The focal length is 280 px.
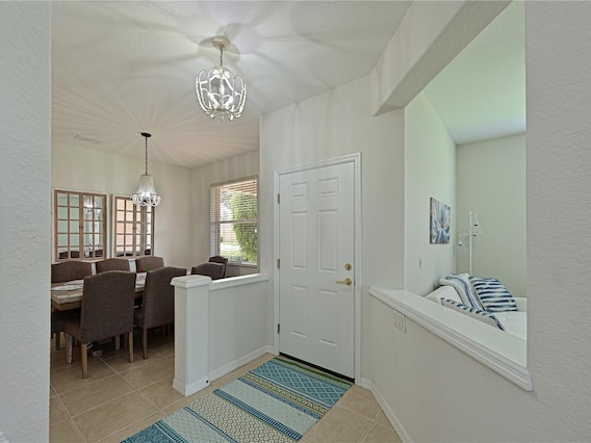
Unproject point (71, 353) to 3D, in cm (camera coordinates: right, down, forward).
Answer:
(-231, 136, 293)

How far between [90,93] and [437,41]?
3014mm

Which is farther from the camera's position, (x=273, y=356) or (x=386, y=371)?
(x=273, y=356)

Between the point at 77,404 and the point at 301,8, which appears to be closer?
the point at 301,8

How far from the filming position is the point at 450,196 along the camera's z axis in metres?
3.81

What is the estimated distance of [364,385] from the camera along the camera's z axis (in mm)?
2341

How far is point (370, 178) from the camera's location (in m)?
2.39

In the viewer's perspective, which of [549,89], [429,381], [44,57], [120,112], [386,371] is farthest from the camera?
[120,112]

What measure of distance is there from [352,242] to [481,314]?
108cm

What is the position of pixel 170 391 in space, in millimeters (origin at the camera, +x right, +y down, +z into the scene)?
(-1029, 1403, 2315)

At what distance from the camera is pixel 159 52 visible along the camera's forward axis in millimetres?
2118

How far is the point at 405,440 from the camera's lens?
1704mm

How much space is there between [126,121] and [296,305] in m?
2.96

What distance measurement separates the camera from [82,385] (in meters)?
2.44

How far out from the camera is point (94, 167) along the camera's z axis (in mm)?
4560

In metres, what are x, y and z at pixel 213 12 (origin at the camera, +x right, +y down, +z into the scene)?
(-0.50, -1.28, 1.72)

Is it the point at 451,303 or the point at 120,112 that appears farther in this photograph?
the point at 120,112

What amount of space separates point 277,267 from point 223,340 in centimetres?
87

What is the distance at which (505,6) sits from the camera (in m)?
1.17

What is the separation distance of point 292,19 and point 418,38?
782 millimetres

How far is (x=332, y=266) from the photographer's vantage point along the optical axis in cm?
260

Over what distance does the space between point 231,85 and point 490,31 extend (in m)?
1.80

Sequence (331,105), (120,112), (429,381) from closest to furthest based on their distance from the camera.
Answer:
(429,381) → (331,105) → (120,112)
